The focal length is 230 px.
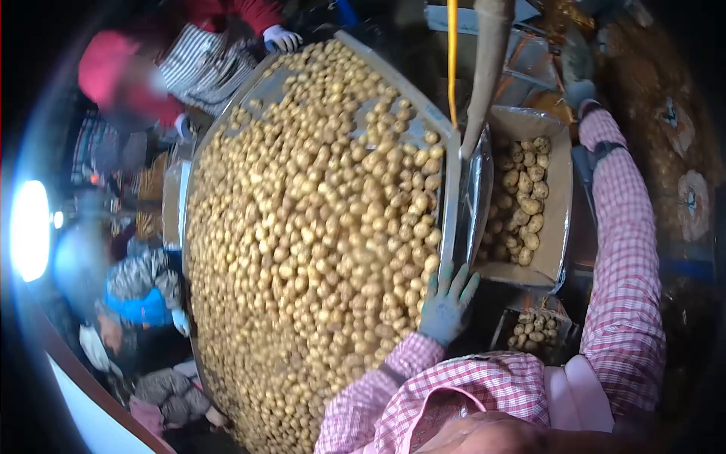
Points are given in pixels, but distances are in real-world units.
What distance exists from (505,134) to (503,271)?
405mm

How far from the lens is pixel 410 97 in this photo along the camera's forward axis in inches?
19.84

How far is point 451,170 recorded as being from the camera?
18.73 inches

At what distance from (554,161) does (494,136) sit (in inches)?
7.86

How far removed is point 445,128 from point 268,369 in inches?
33.93

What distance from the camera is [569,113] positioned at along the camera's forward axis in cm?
46.8

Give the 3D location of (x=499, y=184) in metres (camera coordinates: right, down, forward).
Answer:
(0.368, -0.166, 0.605)

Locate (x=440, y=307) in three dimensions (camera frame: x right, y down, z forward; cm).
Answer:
(12.8, 13.4, 43.8)

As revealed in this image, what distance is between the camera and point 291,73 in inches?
25.49

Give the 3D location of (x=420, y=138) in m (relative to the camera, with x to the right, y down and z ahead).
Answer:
(0.113, -0.261, 0.544)

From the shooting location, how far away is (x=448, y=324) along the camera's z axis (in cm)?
42.2

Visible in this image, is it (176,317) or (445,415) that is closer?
(445,415)

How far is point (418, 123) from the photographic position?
54.1cm

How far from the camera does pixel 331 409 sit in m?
0.319

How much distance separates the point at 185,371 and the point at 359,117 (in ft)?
5.039

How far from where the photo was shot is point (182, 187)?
2.489 ft

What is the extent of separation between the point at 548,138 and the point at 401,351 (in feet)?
2.325

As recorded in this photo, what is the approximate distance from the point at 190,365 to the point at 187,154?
1.285 meters

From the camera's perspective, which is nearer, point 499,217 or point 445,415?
point 445,415

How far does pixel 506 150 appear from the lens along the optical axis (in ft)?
1.898
